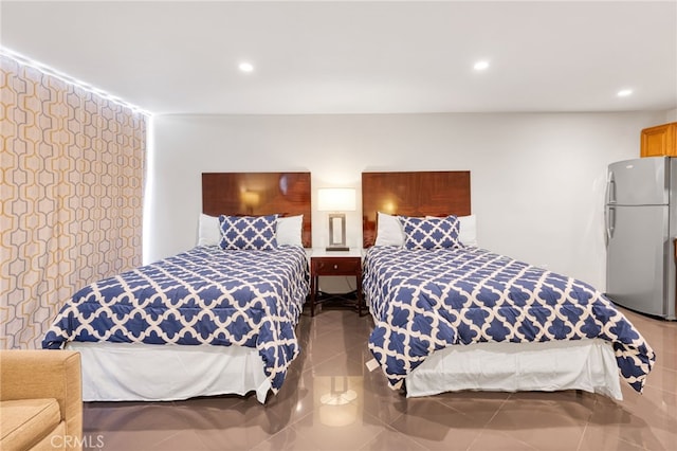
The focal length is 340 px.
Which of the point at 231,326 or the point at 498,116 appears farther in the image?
the point at 498,116

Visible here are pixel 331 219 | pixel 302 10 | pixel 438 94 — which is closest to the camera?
pixel 302 10

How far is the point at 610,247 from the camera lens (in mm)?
3971

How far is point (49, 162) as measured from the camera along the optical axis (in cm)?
272

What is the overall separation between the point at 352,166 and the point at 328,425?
9.43ft

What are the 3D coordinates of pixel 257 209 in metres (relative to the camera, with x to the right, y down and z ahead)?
(-0.96, -0.20, 4.02)

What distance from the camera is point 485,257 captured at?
9.64 ft

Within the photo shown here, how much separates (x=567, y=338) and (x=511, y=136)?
281 centimetres

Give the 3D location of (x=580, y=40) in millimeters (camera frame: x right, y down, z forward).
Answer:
(1633, -1247, 2275)

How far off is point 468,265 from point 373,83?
1763 millimetres

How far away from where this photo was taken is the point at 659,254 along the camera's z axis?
342cm

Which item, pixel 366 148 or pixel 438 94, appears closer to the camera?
pixel 438 94

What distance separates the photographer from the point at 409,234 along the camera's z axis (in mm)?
3541

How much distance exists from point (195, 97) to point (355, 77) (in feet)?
5.50

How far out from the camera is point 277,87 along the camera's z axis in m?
3.10

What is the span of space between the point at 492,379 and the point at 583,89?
290 centimetres

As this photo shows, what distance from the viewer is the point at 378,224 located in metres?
3.93

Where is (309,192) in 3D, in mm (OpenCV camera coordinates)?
(-347, -397, 4012)

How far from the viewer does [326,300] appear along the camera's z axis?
383 centimetres

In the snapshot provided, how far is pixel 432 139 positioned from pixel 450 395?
2.91 m

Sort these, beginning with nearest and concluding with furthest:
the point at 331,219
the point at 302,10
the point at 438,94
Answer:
the point at 302,10 < the point at 438,94 < the point at 331,219

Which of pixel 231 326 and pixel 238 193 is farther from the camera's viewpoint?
pixel 238 193

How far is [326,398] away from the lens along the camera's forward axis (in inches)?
79.5
